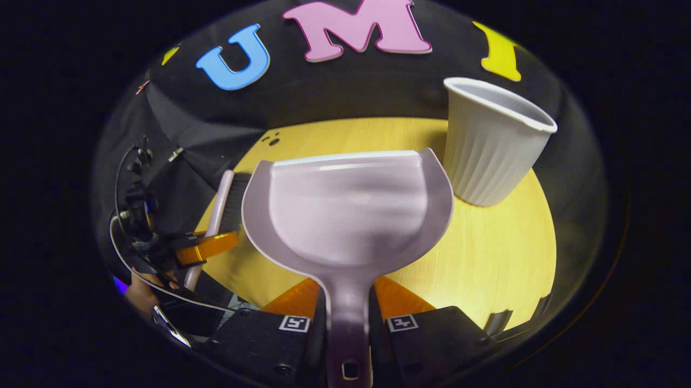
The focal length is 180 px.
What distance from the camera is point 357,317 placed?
8.3cm

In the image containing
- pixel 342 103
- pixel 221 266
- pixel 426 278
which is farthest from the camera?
pixel 342 103

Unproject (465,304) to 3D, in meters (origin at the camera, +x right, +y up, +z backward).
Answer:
(0.211, -0.213, -0.193)

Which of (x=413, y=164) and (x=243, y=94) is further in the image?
(x=243, y=94)

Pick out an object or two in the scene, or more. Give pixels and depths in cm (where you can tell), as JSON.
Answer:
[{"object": "broom", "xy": [218, 215]}, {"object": "cable", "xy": [113, 241]}, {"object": "ribbed white bin", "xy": [491, 140]}, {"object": "pale lilac dustpan", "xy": [348, 207], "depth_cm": 17.3}]

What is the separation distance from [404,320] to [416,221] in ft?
0.367

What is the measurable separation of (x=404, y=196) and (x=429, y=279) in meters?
0.200

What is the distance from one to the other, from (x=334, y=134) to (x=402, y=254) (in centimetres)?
54.1

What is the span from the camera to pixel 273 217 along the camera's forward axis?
175mm

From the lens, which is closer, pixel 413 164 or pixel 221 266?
pixel 413 164

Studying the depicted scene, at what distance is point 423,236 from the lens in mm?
140

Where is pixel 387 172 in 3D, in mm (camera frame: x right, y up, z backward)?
(43, 31, -175)

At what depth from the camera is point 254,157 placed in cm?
61.5

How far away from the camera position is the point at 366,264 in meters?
0.146

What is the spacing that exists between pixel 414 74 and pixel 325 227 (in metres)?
0.511

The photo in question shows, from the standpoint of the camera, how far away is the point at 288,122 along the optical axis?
2.070ft

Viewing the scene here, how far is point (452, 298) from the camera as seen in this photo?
0.209m

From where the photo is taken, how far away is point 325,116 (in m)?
0.593
